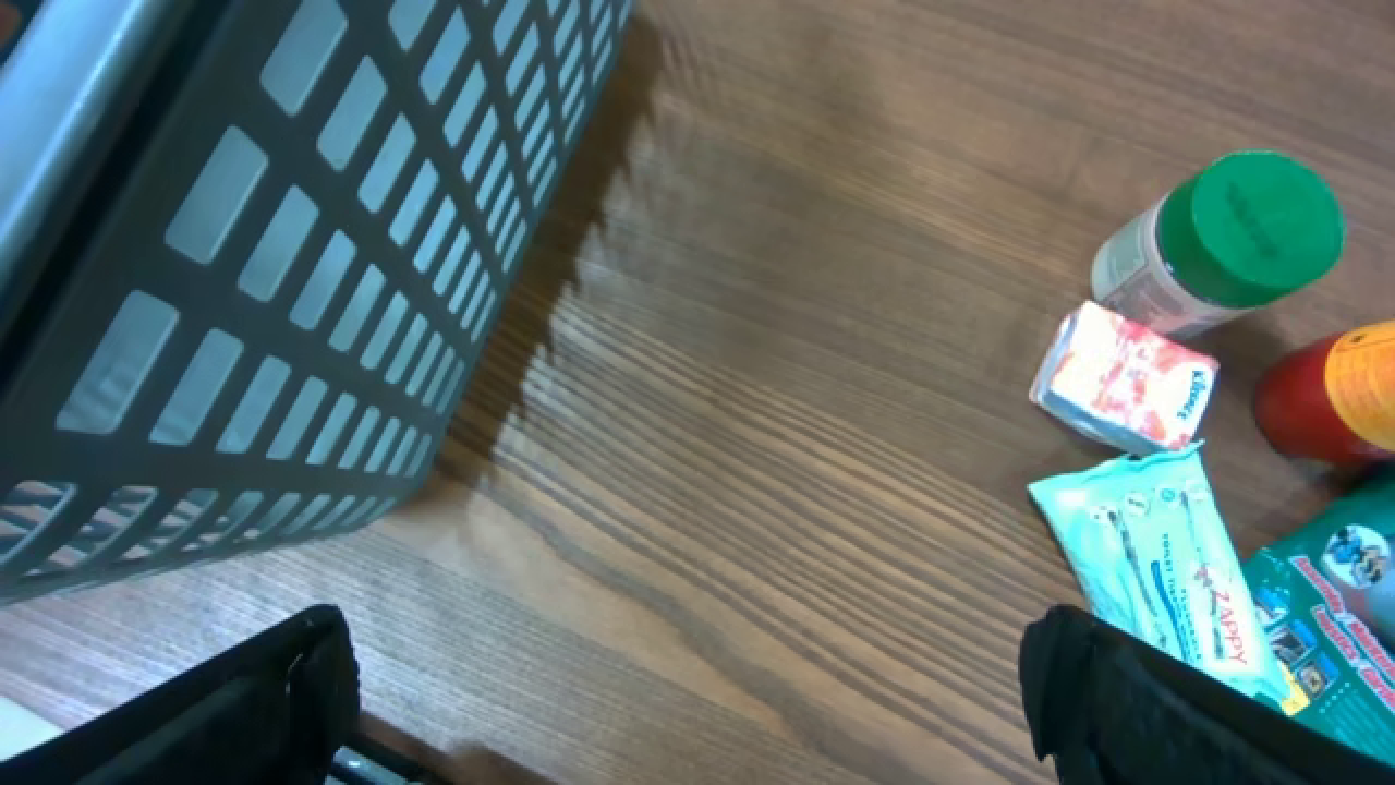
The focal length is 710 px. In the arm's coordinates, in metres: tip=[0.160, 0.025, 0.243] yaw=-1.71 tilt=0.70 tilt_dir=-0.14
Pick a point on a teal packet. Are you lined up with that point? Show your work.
Teal packet: pixel (1130, 513)
Going straight down, the gripper lands at: (693, 592)
Error right in the picture: about 0.204 m
Error up in the picture: about 0.037 m
Picture right, in the arm's axes = (cos(yaw), sin(yaw)) = (cos(-1.71), sin(-1.71)) = (-0.139, -0.990)
Picture up, in the arm's axes = (-sin(yaw), cos(yaw)) = (0.990, -0.139)
Move = error right * picture right + error up * picture up = 0.204 * (-0.139, -0.990) + 0.037 * (0.990, -0.139) = (0.008, -0.207) m
New position = tip + move = (0.160, 0.025) + (0.008, -0.207) = (0.168, -0.182) m
Length of the move = sqrt(0.008^2 + (-0.207)^2) = 0.207 m
Lined up (within 0.02 m)? 0.207 >= 0.02, so no
